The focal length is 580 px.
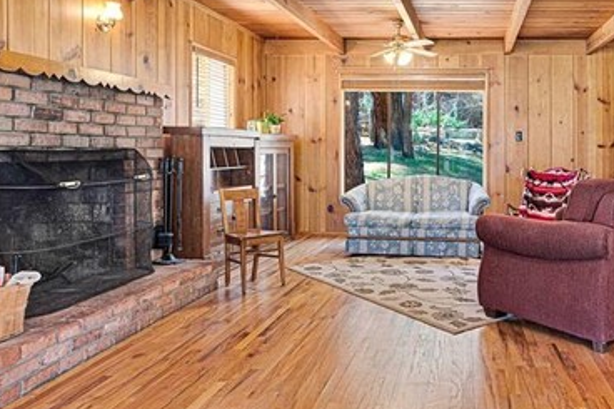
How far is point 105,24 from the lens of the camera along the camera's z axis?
4.35m

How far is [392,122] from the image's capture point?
785 cm

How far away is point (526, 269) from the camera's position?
139 inches

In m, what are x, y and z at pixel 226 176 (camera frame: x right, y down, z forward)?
(-0.82, -0.30, 6.15)

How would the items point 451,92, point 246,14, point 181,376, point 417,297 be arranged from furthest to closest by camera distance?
1. point 451,92
2. point 246,14
3. point 417,297
4. point 181,376

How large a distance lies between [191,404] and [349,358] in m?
0.91

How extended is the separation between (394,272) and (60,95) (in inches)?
125

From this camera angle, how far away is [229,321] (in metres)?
3.93

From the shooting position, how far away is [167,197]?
509cm

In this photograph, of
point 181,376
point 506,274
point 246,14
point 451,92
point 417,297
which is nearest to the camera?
point 181,376

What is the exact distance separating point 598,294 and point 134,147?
339 cm

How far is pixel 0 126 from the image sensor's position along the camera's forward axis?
3.31 meters

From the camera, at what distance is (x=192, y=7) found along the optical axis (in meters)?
5.79

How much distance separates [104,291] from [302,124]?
449cm

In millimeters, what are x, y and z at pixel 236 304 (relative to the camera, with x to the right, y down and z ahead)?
(-502, 725, 4346)

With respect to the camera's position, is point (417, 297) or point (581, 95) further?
point (581, 95)

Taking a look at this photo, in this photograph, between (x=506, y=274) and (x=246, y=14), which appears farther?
(x=246, y=14)

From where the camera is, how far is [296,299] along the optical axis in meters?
4.47

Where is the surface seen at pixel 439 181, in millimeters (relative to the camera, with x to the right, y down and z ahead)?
(1590, -279, 6782)

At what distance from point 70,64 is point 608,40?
537 centimetres

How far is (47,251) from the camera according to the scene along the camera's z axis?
3.66 m

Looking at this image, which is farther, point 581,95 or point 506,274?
point 581,95

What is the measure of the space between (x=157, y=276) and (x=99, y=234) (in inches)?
19.1
